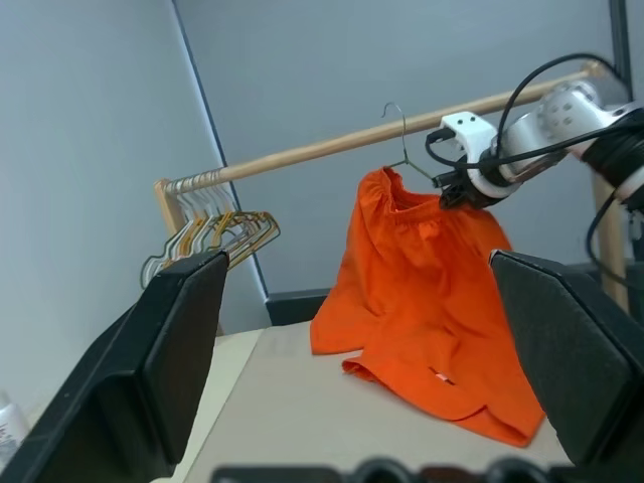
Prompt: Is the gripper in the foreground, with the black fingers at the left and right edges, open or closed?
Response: It is open

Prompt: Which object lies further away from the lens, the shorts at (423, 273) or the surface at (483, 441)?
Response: The shorts at (423, 273)

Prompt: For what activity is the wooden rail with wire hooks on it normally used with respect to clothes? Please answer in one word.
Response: Hanging

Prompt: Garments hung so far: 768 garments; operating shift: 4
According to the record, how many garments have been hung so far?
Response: 768 garments

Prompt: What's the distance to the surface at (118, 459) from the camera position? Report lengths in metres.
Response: 0.064 metres

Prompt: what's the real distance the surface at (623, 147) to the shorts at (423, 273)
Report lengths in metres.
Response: 0.314 metres

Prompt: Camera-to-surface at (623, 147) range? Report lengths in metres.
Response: 0.321 metres

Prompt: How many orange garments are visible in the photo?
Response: One garment

